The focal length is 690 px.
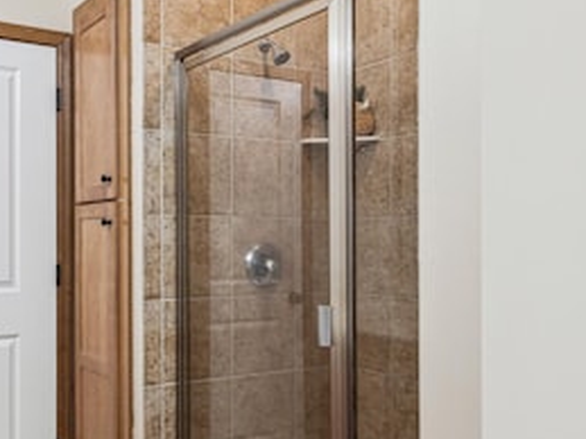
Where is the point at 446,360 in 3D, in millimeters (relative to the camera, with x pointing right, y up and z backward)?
(256, -247, -1256)

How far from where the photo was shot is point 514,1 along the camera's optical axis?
1.27m

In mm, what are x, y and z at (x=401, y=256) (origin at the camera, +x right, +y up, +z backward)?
(270, -101, -1893)

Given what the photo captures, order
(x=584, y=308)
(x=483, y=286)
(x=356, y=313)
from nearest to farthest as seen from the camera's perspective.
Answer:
(x=483, y=286), (x=584, y=308), (x=356, y=313)

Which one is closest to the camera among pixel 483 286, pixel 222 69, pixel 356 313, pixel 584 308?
pixel 483 286

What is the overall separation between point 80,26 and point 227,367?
1.49 metres

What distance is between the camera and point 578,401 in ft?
4.59

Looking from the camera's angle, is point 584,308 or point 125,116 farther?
point 125,116

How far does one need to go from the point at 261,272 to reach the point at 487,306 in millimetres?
1080

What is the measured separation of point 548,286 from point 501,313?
0.15 meters

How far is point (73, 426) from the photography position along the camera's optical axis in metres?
2.71

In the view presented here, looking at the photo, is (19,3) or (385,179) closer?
(385,179)

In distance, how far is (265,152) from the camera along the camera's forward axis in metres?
2.17

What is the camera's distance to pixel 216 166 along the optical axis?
2.33 meters

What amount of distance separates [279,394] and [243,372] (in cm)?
17

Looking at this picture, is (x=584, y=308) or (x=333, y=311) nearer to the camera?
(x=584, y=308)

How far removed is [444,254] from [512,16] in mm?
417

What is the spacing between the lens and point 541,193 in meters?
1.32

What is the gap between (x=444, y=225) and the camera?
49.6 inches

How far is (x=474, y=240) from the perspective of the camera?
47.7 inches

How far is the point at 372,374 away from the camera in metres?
1.92

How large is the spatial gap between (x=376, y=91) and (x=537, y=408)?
0.97m

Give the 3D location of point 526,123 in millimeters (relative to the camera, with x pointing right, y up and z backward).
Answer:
(388, 164, -1288)
